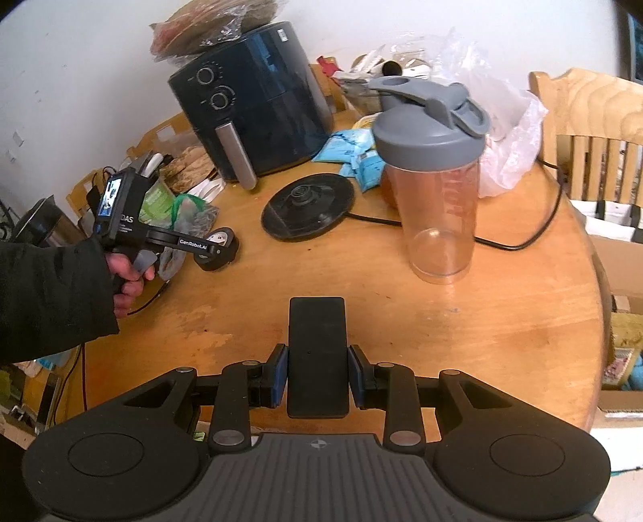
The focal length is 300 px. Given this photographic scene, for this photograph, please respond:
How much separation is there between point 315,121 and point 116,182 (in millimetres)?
446

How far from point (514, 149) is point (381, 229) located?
210mm

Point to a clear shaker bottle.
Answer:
(438, 177)

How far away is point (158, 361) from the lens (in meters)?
0.38

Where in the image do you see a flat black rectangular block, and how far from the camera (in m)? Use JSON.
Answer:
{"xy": [318, 341], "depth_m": 0.132}

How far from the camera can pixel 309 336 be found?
0.13 meters

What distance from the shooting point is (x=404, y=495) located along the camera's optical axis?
0.04 m

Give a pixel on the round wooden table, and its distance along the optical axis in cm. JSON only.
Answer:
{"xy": [502, 313], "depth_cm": 26.1}

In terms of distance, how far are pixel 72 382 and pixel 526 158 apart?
0.88 metres

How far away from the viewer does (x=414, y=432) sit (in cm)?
5.7

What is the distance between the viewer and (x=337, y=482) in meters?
0.04

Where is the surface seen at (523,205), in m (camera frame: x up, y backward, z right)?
(0.095, -0.327, 0.279)

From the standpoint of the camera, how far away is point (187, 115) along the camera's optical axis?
1.809 ft

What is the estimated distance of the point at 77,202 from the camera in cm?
171.7

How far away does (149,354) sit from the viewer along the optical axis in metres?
0.39

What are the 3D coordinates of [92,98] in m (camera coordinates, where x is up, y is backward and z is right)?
(1.026, -1.122, -1.293)

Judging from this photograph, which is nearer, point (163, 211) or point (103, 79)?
point (163, 211)

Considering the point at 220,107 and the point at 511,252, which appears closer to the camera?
the point at 511,252

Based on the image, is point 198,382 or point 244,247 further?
point 244,247

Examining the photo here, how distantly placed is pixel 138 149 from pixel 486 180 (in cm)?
158.0
